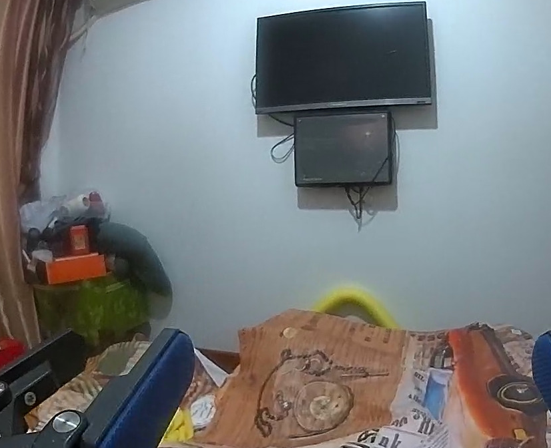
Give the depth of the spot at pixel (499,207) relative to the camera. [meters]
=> approx. 1.456 m
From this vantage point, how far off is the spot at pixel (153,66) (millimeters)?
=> approx. 1944 mm
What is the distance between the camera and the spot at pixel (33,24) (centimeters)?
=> approx. 180.2 cm
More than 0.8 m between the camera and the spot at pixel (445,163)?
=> yes
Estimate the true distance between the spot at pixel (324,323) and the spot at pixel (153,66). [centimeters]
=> approx. 158.2 cm
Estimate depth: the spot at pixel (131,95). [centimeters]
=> approx. 199.9 cm
